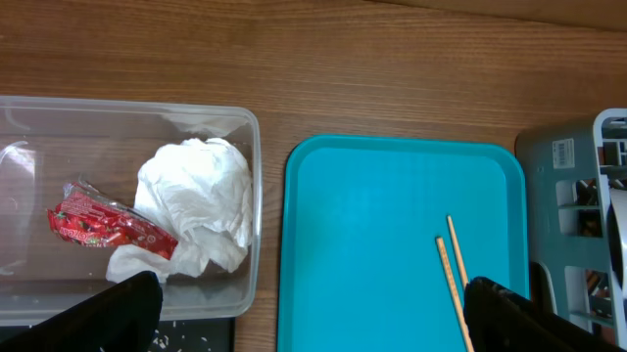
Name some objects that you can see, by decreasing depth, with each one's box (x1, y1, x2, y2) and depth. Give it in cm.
wooden chopstick: [436, 237, 474, 352], 39.0 cm
blue plastic tray: [277, 136, 528, 352], 38.1 cm
gray plastic basket: [515, 109, 627, 348], 35.7 cm
clear plastic bin: [0, 96, 262, 326], 35.5 cm
crumpled white tissue: [106, 138, 252, 283], 34.7 cm
red snack wrapper: [48, 182, 177, 260], 32.3 cm

